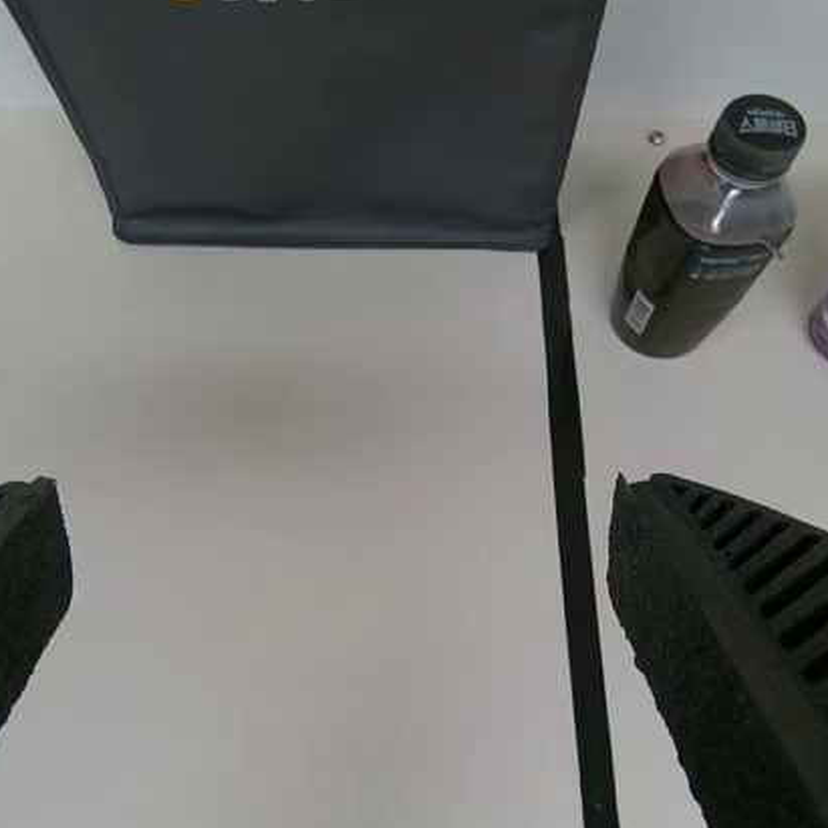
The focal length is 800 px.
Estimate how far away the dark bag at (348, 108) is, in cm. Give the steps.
Actual size: about 29.4 cm
Opposite edges: (63, 108), (577, 108)
Size in the image = 577 - 63 = 514 px
Depth = focal length * actual size / size in the image = 800 * 29.4 / 514 = 45.8 cm
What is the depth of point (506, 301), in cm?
52.8
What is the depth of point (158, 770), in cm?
40.4
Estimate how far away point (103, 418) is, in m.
0.490
